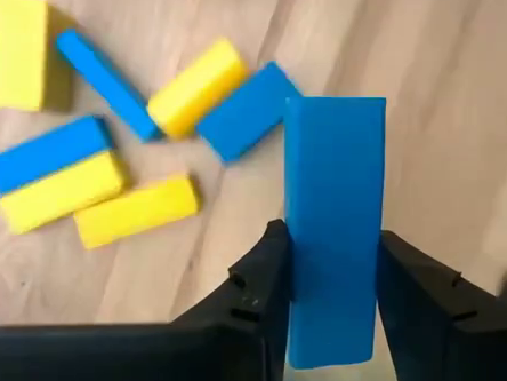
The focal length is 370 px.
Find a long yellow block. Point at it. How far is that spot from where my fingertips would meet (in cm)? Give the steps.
Where the fingertips would meet: pixel (332, 252), depth ≈ 11.0 cm
Long yellow block: pixel (82, 184), depth ≈ 22.4 cm
Ahead = object depth − fingertip depth = 22.4 − 11.0 = 11.4 cm
Right of the fingertips ≈ -14.1 cm
Down from the fingertips ≈ -2.1 cm
Straight-line distance = √(ahead² + right² + down²) = √(11.4² + (-14.1)² + (-2.1)²) = 18.3 cm
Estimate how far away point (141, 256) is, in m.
0.244
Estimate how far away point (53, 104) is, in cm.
21.7
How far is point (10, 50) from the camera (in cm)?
20.0
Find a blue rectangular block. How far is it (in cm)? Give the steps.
Location: (74, 140)
Opposite edges: (40, 136), (55, 170)
Size in the image = √((55 − 40)² + (170 − 136)²) = 37 px
Real size ≈ 2.2 cm
Distance from the camera = focal length × real size / size in the image = 370 × 2.2 / 37 = 22.0 cm
